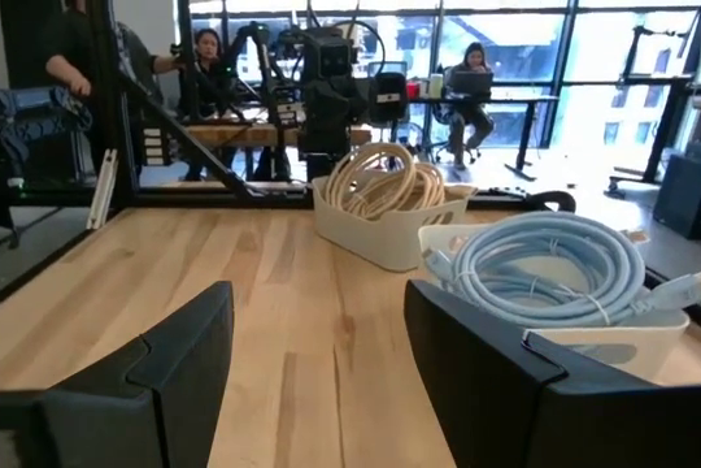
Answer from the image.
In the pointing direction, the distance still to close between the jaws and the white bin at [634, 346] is 136 millimeters.
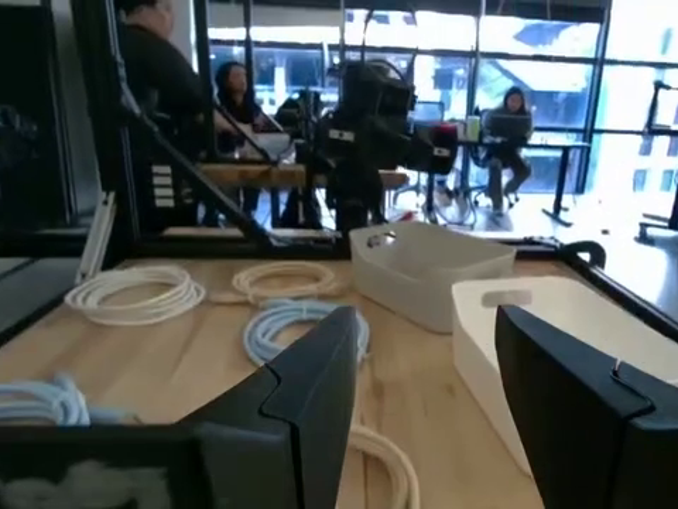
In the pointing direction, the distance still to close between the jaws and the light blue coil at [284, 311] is 370 millimeters.
